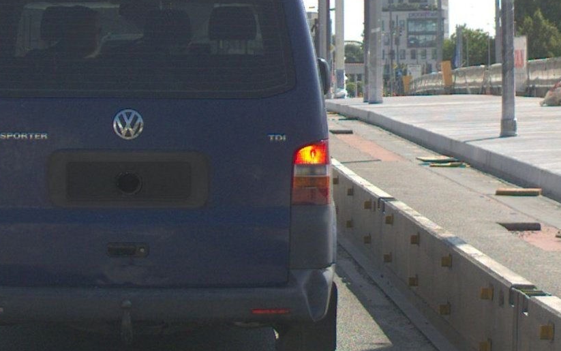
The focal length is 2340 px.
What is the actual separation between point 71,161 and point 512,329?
2108mm

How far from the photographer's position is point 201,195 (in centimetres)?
1006

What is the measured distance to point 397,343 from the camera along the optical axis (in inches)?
488

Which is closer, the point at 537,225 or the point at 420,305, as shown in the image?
the point at 420,305

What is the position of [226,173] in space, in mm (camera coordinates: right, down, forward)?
(-229, -8, 9982)

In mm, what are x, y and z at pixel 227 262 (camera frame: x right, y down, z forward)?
(-229, 367, 9996)

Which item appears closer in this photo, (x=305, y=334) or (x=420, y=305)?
(x=305, y=334)

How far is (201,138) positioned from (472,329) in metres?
2.49

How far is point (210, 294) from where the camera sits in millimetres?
9994

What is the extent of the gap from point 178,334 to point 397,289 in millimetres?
5007

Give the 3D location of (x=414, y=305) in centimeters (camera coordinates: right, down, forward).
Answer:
(80, 78, 1408)

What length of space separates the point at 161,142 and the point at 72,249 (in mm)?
594

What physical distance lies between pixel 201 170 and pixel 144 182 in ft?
0.86

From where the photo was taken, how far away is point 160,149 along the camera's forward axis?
32.7 ft

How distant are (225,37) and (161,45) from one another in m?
0.28

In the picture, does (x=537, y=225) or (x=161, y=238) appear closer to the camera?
(x=161, y=238)

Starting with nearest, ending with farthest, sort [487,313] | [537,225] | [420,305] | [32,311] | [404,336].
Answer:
1. [32,311]
2. [487,313]
3. [404,336]
4. [420,305]
5. [537,225]

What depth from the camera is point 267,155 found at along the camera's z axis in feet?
32.8

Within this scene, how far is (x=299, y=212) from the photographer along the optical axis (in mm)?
10042

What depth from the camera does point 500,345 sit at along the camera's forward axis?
10.8 metres

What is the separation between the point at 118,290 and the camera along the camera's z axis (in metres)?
9.98

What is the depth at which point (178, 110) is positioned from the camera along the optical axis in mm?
9992

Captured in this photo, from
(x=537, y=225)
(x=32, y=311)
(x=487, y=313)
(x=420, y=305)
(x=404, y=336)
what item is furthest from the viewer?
(x=537, y=225)
